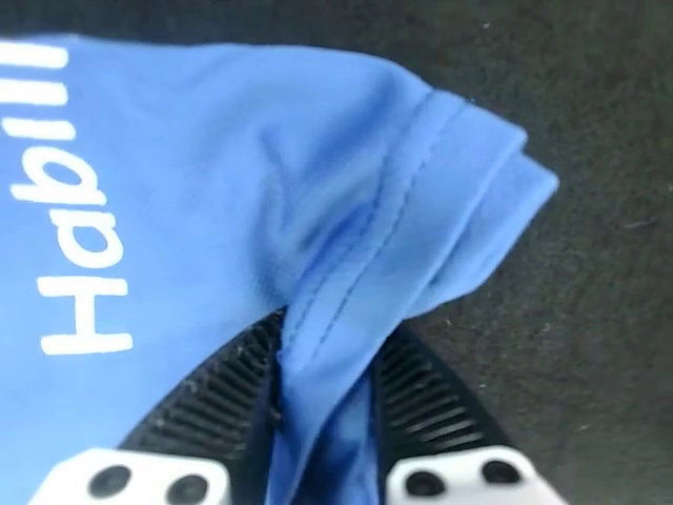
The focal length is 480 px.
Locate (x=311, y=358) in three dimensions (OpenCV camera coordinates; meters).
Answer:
(-0.004, 0.026, 0.109)

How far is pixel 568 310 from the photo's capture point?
4.86 inches

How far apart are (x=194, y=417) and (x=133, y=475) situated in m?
0.02

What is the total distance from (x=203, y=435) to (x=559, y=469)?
12.2 cm

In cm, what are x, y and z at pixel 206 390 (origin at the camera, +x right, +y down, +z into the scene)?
(-2.5, 2.9, 9.6)

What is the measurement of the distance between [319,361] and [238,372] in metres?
0.02

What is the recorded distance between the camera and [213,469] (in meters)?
0.08

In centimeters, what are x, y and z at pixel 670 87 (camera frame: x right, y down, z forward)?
(6.9, -3.2, 9.7)

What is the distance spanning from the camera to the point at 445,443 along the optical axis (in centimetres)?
8.5

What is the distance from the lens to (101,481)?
75 mm

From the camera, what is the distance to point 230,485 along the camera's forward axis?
0.251 feet

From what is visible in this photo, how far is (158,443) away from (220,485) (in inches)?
0.67

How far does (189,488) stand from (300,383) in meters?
0.04

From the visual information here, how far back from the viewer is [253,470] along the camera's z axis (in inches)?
3.60

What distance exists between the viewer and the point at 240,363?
0.10 metres

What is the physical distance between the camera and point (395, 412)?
3.62 inches

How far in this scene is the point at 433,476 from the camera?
7.7cm
